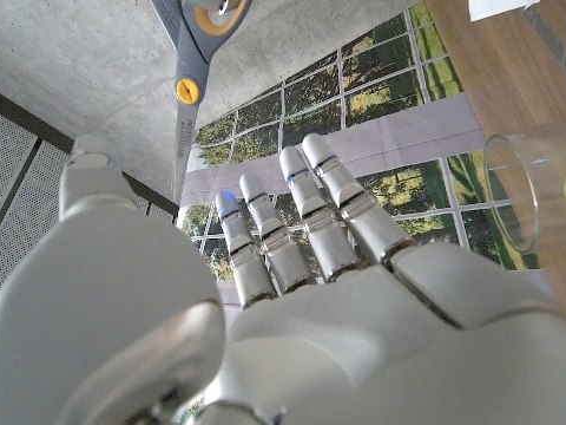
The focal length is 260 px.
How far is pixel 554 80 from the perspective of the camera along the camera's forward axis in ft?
1.058

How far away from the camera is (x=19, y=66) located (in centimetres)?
97.6

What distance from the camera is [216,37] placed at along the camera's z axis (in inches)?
7.42

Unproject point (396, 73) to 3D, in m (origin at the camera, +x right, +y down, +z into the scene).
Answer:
(0.305, -0.344, 0.735)

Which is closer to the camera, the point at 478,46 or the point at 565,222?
the point at 565,222

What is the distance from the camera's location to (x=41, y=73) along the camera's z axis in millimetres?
998

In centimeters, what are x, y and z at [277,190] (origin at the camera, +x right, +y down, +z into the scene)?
(-1.7, -5.6, 74.0)

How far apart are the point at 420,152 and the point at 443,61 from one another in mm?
249

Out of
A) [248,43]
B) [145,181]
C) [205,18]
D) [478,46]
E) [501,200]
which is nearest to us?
[205,18]

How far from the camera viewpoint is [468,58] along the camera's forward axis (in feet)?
1.816

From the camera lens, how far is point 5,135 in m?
1.061

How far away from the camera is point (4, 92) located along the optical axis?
3.472 feet

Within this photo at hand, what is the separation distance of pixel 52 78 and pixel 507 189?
4.717 feet

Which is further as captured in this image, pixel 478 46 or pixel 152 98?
pixel 152 98

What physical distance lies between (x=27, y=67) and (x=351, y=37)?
121.5cm

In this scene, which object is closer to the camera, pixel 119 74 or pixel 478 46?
pixel 478 46

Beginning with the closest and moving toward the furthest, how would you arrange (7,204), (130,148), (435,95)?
(435,95)
(7,204)
(130,148)

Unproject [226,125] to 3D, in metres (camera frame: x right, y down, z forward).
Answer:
(-0.218, -0.306, 1.010)

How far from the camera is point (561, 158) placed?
192 mm

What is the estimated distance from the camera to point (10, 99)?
108.6 centimetres

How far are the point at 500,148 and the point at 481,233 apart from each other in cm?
32.6

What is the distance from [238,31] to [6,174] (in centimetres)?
108.6

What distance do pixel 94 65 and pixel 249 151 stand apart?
0.686 m
